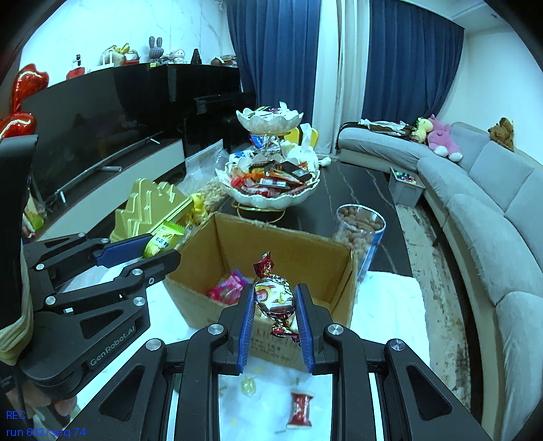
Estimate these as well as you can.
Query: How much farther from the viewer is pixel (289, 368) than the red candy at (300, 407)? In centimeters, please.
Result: 6.4
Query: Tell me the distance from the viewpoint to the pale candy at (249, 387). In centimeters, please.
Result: 24.7
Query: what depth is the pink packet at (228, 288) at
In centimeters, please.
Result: 34.5
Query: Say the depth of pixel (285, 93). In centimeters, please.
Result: 209.5
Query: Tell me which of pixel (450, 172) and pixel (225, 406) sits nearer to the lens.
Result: pixel (225, 406)
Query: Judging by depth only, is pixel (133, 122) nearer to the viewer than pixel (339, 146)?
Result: yes
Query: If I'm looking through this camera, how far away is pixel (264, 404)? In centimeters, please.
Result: 22.9
